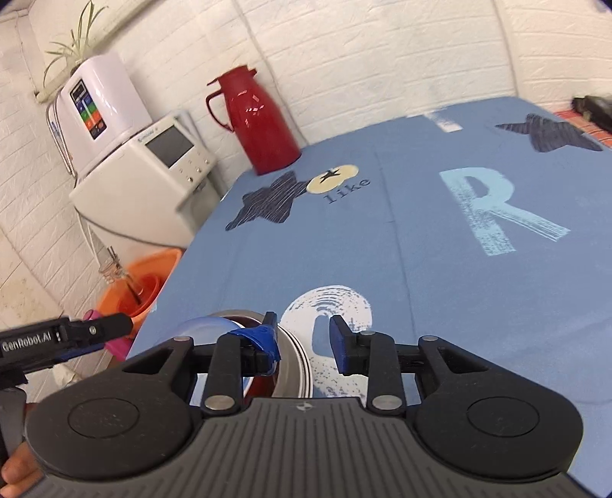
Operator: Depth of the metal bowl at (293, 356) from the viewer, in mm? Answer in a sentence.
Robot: The distance from the camera to the metal bowl at (293, 356) is 217 mm.
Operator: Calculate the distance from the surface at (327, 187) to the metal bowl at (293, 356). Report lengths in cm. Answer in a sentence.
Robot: A string stretched from the surface at (327, 187) to the metal bowl at (293, 356) would measure 37.2 cm.
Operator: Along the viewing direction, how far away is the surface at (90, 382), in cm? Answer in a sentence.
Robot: In camera coordinates, the surface at (90, 382) has a depth of 5.1 cm.
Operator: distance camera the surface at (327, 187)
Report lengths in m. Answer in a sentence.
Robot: The distance from the camera to the surface at (327, 187) is 0.526 m.
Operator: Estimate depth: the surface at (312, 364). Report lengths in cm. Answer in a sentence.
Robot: The camera sees the surface at (312, 364) at a depth of 25.6 cm.
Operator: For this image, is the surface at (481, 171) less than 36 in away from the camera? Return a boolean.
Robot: True
